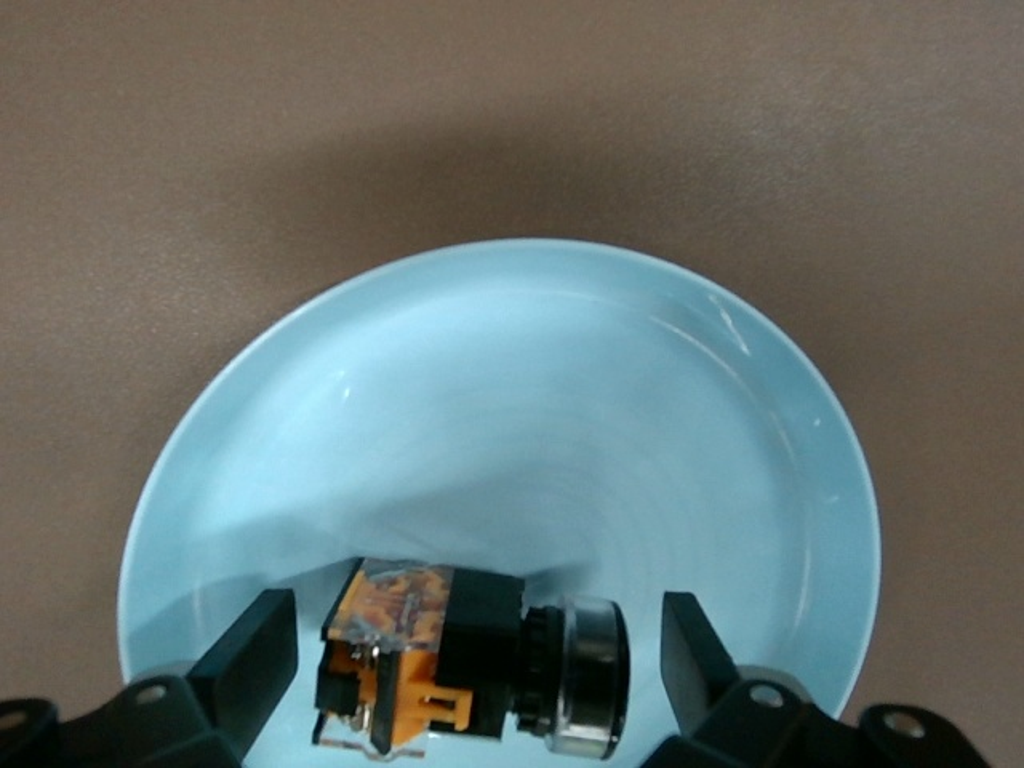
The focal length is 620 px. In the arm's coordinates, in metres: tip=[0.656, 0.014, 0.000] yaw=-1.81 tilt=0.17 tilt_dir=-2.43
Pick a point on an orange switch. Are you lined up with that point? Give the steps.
Orange switch: at (463, 656)
Where the gripper would land: (478, 625)
Error right in the image ≈ -0.005 m
Error up in the image ≈ 0.012 m (as if seen from straight overhead; perspective puts the point's pixel below the landing spot)
Image right, in the arm's axes = (cos(yaw), sin(yaw)) = (cos(-1.81), sin(-1.81)) = (-0.237, -0.972)
Image up, in the arm's axes = (-sin(yaw), cos(yaw)) = (0.972, -0.237)
Move = error right * image right + error up * image up = -0.005 * (-0.237, -0.972) + 0.012 * (0.972, -0.237) = (0.013, 0.002) m
New position = tip + move = (0.656, 0.014) + (0.013, 0.002) = (0.669, 0.016) m
Distance to move = sqrt(0.013^2 + 0.002^2) = 0.013 m
Lined up (within 0.02 m)? 0.013 < 0.02, so yes
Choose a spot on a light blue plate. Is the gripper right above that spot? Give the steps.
Light blue plate: at (528, 384)
Where the gripper would land: (478, 625)
Error right in the image ≈ 0.014 m
Error up in the image ≈ 0.065 m
Image right, in the arm's axes = (cos(yaw), sin(yaw)) = (cos(-1.81), sin(-1.81)) = (-0.237, -0.972)
Image up, in the arm's axes = (-sin(yaw), cos(yaw)) = (0.972, -0.237)
Move = error right * image right + error up * image up = 0.014 * (-0.237, -0.972) + 0.065 * (0.972, -0.237) = (0.060, -0.029) m
New position = tip + move = (0.656, 0.014) + (0.060, -0.029) = (0.716, -0.015) m
Distance to move = sqrt(0.060^2 + (-0.029)^2) = 0.067 m
Lined up (within 0.02 m)? 0.067 >= 0.02, so no
